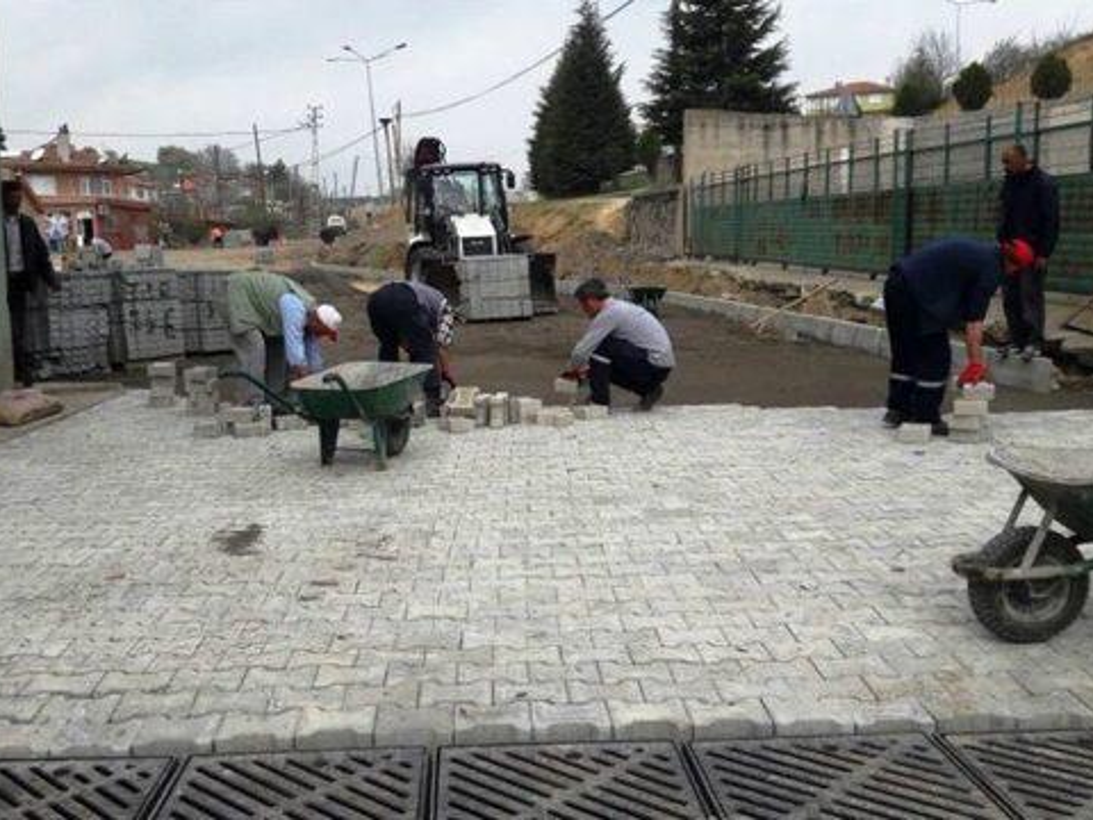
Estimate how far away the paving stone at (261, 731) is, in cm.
364.3
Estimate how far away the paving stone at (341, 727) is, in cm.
364.3
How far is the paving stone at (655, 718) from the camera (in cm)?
366.2
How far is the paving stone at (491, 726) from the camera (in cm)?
368.6
